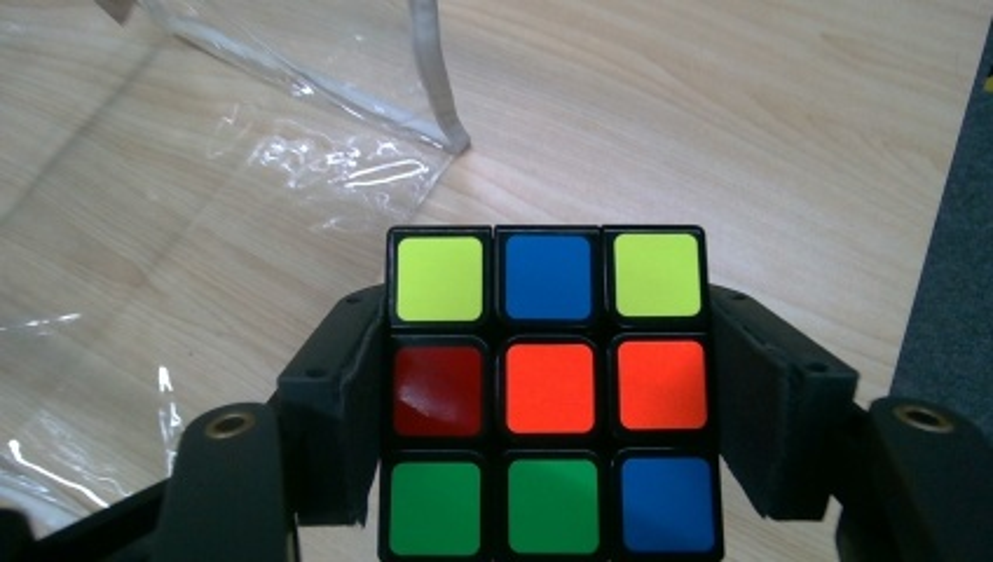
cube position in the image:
<546, 392>
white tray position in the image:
No white tray in view.
